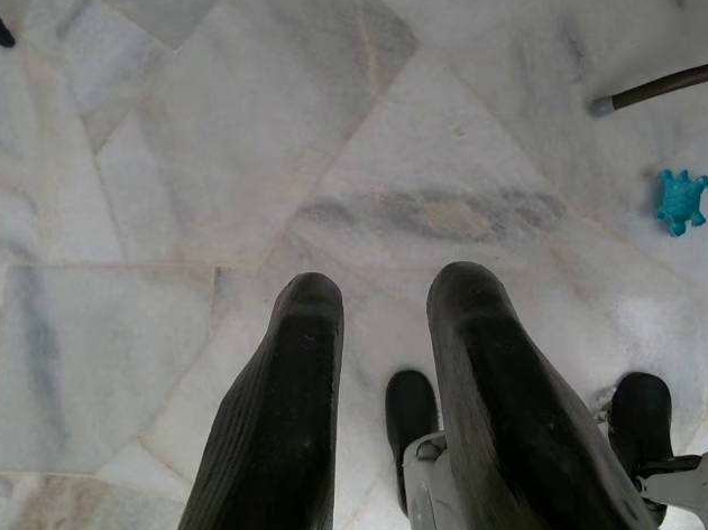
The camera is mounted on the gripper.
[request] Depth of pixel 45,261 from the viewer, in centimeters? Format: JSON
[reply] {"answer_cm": 69}
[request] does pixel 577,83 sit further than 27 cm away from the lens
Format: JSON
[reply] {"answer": true}
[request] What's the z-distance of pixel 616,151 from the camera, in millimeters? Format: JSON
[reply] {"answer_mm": 626}
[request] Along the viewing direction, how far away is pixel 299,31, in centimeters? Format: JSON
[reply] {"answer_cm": 69}
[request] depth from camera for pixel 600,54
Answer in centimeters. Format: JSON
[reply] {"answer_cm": 65}
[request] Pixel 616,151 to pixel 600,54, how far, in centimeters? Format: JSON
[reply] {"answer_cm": 15}
